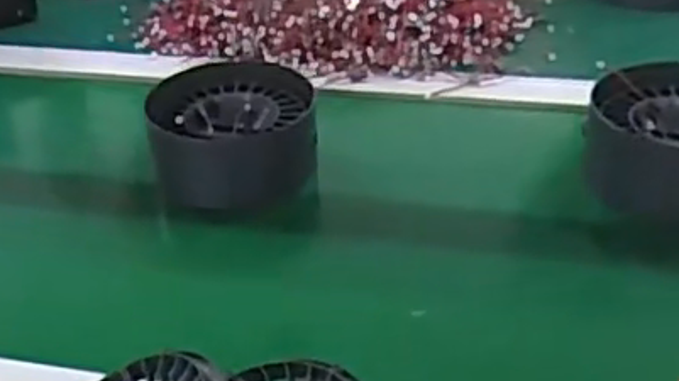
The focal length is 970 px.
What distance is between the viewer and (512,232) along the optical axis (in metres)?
0.862

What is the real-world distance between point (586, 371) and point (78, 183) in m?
0.806

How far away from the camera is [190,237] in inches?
32.61

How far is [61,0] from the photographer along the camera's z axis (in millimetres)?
1179

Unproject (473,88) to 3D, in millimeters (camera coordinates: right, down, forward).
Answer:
(127, -97, 951)

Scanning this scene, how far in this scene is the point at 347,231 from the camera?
0.868m

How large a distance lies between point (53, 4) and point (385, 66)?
1.494 ft

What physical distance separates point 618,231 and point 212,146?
0.349 metres

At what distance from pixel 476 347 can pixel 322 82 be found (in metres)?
0.301

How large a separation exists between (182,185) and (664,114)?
39.5cm

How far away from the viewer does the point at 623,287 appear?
0.849 meters

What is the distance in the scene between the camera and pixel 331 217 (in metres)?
0.869

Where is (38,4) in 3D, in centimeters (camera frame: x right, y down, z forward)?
(-36.4, -22.5, 115.3)

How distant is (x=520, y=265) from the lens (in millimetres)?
866

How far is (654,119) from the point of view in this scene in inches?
32.08

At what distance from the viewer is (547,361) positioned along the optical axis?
870mm

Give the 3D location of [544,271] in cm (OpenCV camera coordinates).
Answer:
(17.7, 7.2, 86.4)
